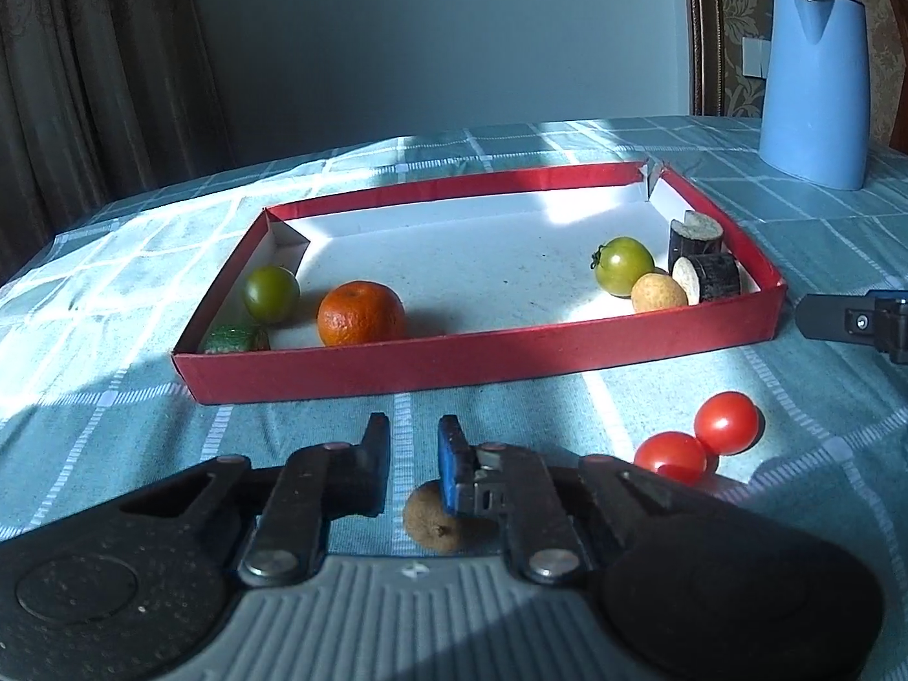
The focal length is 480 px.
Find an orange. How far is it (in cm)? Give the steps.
Pixel: (357, 313)
Endpoints: (317, 316), (403, 307)
Size in the image = sqrt((403 - 317)^2 + (316 - 307)^2) = 86 px
Real size: about 4.2 cm
Distance = focal length * real size / size in the image = 480 * 4.2 / 86 = 23.4 cm
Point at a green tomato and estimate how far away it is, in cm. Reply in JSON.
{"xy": [623, 260], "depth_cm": 24.3}
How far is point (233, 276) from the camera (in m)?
0.29
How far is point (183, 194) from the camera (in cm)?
57.8
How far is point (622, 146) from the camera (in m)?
0.49
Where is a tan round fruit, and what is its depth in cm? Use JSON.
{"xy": [655, 292], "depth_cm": 22.2}
